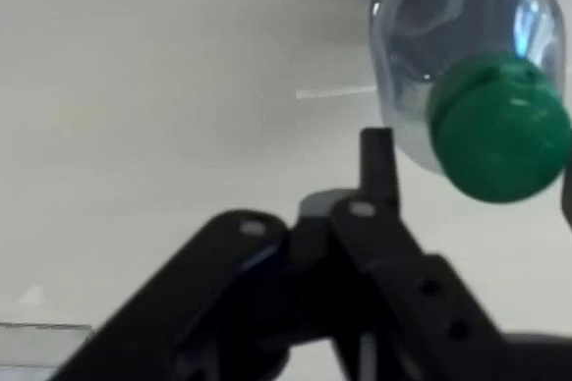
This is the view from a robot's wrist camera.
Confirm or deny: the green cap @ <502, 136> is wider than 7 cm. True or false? false
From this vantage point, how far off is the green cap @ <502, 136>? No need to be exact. 0.15 m
